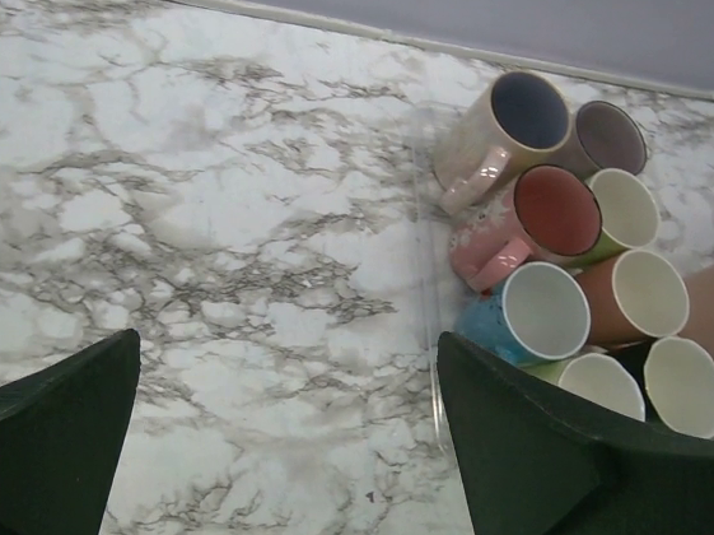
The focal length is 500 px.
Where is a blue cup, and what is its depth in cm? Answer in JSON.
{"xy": [531, 319], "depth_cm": 42.6}
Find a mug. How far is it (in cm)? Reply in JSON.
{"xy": [517, 124], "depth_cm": 45.3}
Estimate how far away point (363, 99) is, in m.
0.55
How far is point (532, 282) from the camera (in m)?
0.42
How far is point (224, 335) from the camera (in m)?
0.44
